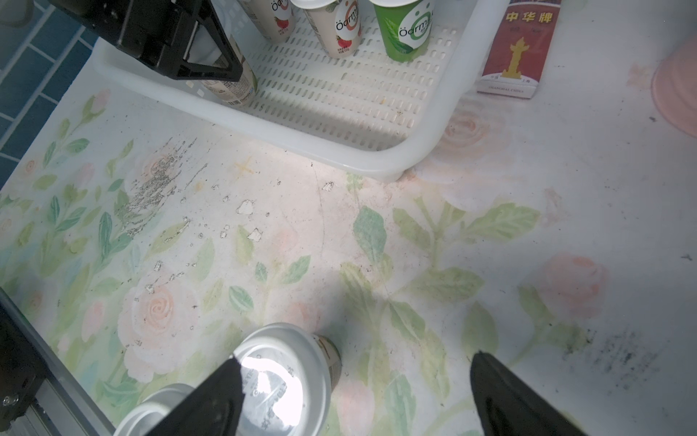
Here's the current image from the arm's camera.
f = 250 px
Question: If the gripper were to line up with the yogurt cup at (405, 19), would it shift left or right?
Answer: Right, judging by the image.

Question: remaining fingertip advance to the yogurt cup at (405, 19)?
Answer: Estimated 208 mm.

